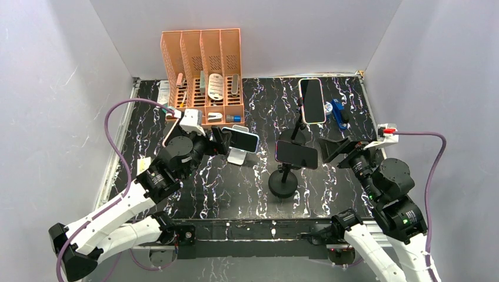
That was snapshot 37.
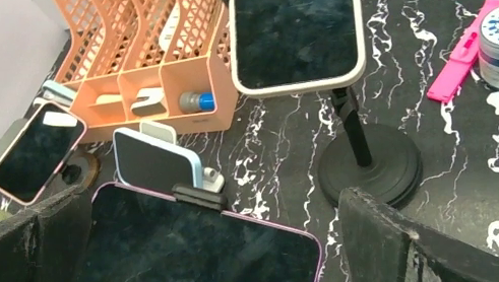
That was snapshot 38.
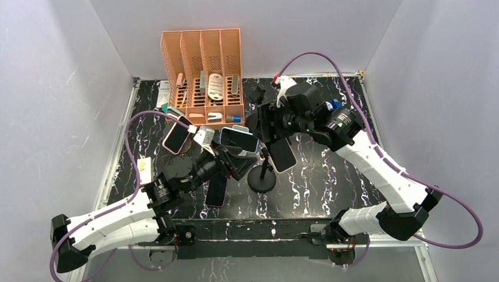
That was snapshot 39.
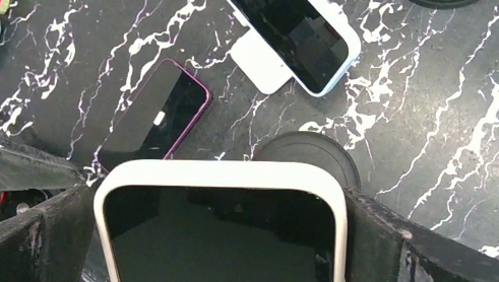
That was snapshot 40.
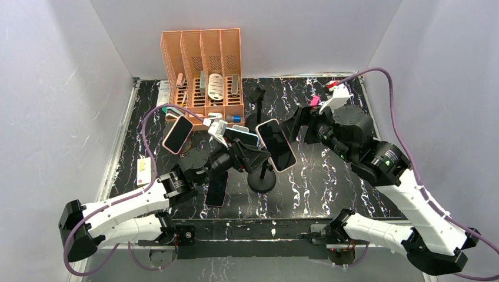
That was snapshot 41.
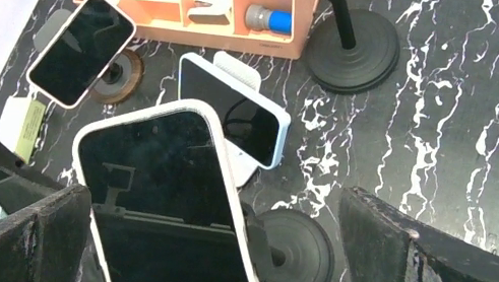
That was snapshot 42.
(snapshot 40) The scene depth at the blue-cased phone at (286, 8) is 0.346 metres.
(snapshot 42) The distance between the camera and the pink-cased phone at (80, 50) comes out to 0.575 metres.
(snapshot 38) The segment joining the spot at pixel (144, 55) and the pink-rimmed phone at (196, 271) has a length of 0.611 metres.
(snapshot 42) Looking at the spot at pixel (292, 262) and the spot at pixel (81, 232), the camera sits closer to the spot at pixel (81, 232).
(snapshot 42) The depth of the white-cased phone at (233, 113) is 0.463 metres.
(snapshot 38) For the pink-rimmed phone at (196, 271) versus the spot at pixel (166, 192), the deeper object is the spot at pixel (166, 192).
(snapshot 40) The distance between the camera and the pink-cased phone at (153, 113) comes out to 0.480 metres.
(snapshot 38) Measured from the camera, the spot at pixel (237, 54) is 0.258 metres away.
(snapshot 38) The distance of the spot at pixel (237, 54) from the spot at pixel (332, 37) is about 0.055 metres.
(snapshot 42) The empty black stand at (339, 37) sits 0.516 metres from the camera.
